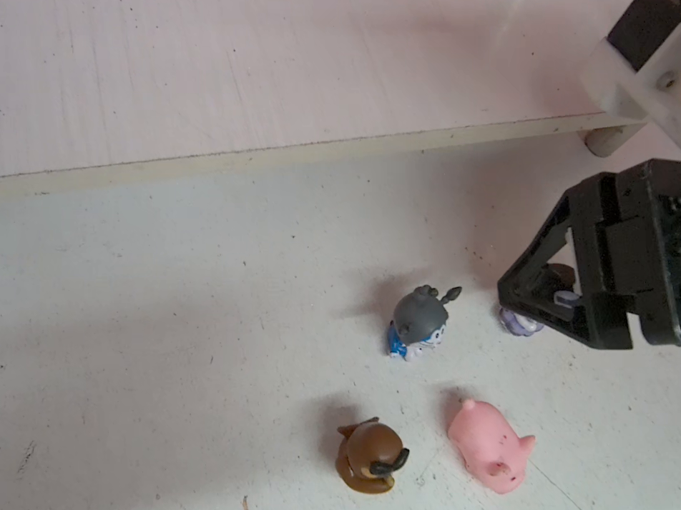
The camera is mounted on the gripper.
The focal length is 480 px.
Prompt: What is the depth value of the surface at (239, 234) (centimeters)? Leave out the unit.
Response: 29

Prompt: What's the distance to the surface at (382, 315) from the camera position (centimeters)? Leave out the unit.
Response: 30

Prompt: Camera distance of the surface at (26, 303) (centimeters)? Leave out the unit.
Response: 23

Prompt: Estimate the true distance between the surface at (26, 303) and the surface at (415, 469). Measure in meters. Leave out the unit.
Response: 0.22

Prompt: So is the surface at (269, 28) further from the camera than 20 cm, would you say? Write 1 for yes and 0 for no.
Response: 1

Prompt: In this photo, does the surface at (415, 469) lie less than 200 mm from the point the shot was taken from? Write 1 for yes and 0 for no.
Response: 0

